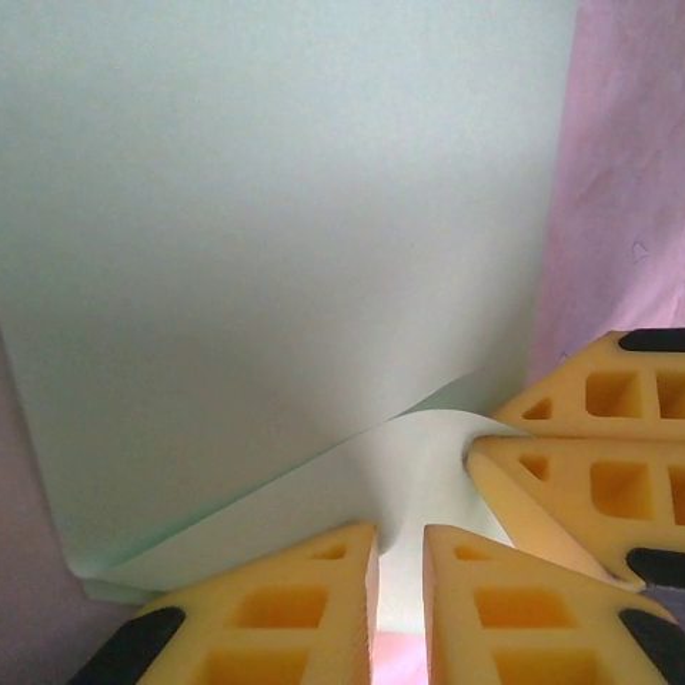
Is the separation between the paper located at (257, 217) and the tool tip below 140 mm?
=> Yep.
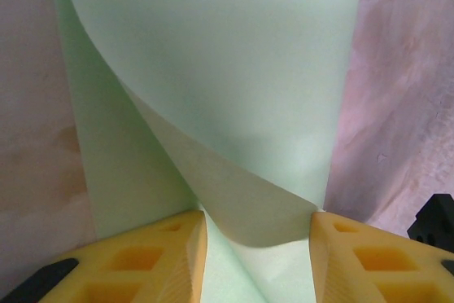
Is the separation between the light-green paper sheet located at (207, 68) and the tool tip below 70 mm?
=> Yep.
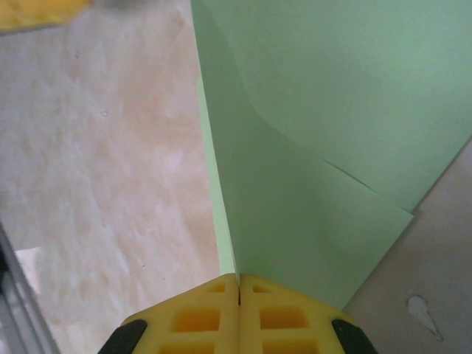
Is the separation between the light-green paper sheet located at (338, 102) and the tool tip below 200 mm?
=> Yep.
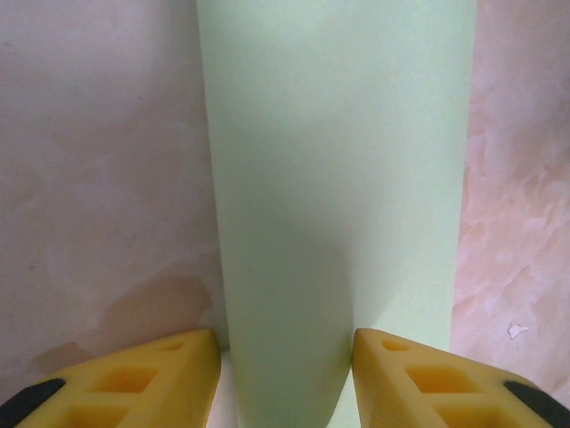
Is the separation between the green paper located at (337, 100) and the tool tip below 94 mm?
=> Yep.
